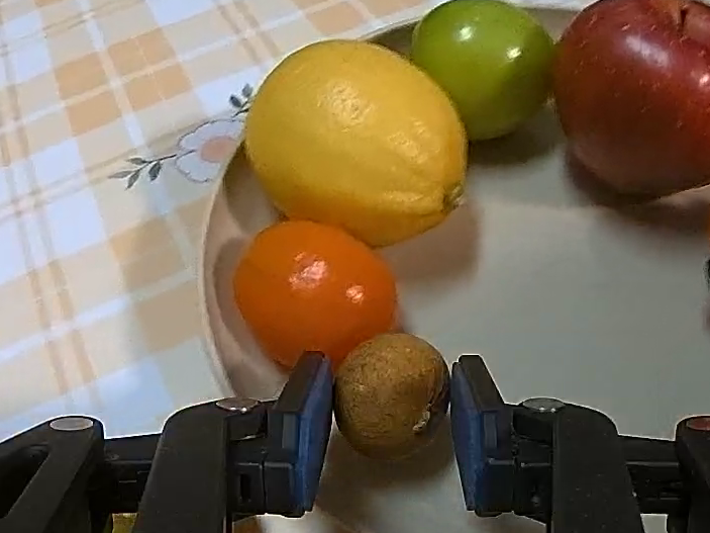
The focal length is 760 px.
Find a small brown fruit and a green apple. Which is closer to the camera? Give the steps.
Small brown fruit: at (392, 406), depth ≈ 14.9 cm
Green apple: at (483, 65), depth ≈ 22.2 cm
Compare the depths: 14.9 < 22.2
Answer: small brown fruit
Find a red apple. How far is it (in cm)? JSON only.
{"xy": [666, 105], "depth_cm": 19.1}
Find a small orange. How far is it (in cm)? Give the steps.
Position in the image: (314, 290)
Edge pixels: (248, 333), (373, 250)
Size in pixels = sqrt((373 - 248)^2 + (333 - 250)^2) = 150 px
Real size ≈ 3.7 cm
Distance = focal length * real size / size in pixels = 760 * 3.7 / 150 = 18.7 cm
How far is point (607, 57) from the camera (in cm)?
19.9
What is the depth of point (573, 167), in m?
0.24
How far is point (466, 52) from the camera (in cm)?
22.2
